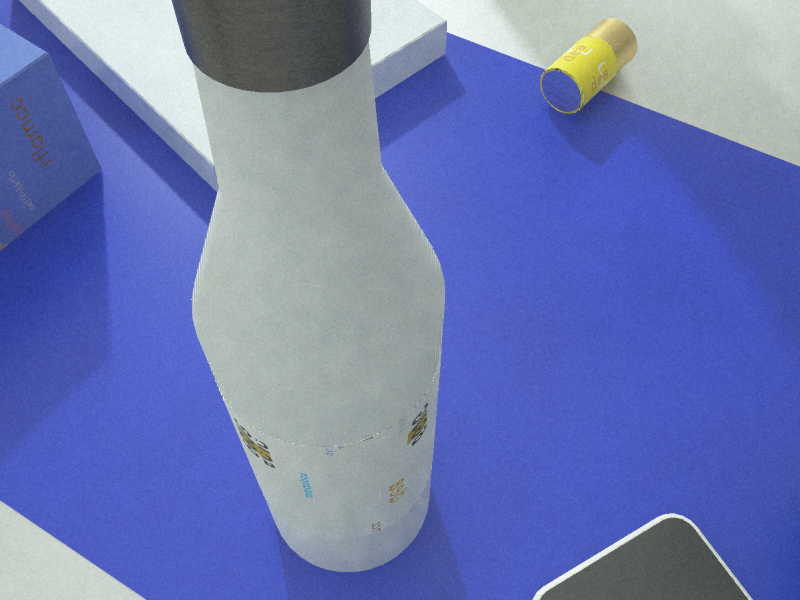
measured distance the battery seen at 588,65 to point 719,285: 12.6 centimeters
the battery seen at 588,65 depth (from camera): 40.2 centimeters
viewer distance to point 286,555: 29.7 centimeters
